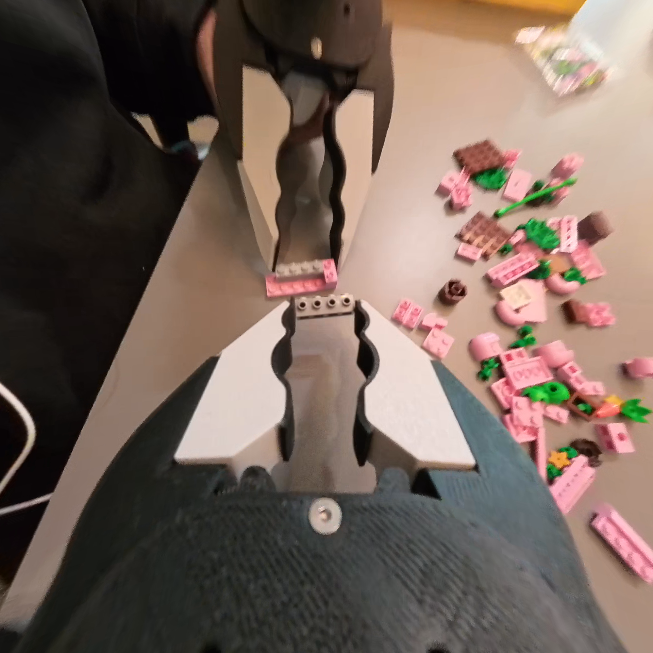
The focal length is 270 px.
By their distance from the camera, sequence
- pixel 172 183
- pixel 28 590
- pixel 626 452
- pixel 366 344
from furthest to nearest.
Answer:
pixel 172 183
pixel 626 452
pixel 28 590
pixel 366 344

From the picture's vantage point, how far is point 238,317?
0.186 meters

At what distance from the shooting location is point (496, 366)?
17.6cm

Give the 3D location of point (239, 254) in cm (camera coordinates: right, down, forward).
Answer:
(-6.4, -5.3, 20.2)

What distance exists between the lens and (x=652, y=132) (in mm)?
267

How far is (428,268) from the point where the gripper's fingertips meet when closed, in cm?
9.8

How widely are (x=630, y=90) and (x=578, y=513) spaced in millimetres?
416

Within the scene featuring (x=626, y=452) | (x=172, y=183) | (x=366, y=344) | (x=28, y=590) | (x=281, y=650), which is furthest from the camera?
(x=172, y=183)

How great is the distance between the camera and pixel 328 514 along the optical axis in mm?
52

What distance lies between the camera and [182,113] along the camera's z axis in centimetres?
27.2

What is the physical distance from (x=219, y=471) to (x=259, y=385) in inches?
1.04

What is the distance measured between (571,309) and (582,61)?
0.304 m

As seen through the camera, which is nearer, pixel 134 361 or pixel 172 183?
pixel 134 361

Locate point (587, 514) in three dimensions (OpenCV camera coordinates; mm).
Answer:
(148, 107, 156)

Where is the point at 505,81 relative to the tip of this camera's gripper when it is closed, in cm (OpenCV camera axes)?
(18.5, -23.8, 13.0)

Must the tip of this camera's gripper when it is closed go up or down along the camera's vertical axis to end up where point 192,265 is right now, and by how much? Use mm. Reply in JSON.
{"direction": "up", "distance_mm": 30}

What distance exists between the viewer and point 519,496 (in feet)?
0.186

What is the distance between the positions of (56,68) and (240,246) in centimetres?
13.7

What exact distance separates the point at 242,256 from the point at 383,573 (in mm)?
196

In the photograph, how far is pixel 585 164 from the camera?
24.9 cm

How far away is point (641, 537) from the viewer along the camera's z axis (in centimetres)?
15.3

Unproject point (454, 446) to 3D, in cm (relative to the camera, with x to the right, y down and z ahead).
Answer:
(3.1, 2.9, 6.6)

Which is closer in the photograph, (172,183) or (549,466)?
(549,466)

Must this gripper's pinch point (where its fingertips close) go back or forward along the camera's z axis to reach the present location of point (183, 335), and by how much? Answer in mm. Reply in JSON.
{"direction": "forward", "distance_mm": 27}

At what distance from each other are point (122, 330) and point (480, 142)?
0.322m

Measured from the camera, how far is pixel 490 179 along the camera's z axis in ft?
0.763

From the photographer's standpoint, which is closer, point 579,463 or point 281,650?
point 281,650
